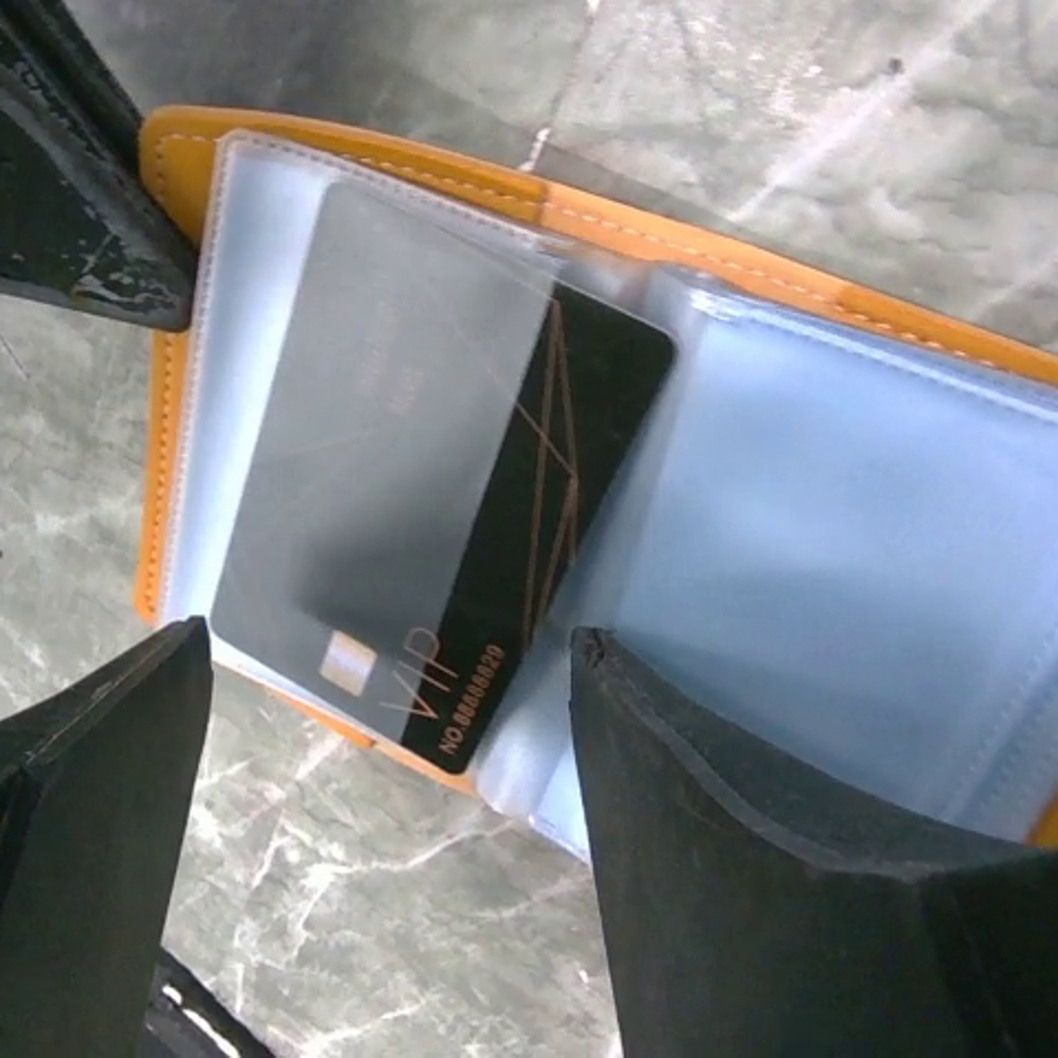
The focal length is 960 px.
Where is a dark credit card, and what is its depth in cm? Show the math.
Pixel: (466, 380)
Endpoints: (268, 401), (572, 557)
Size in the image = sqrt((572 - 268)**2 + (557 - 401)**2) = 342 px
Actual size ~ 5.3 cm
Depth = focal length * actual size / size in the image = 960 * 5.3 / 342 = 14.9 cm
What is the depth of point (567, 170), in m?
0.14
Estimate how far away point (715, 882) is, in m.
0.07
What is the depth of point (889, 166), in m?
0.12
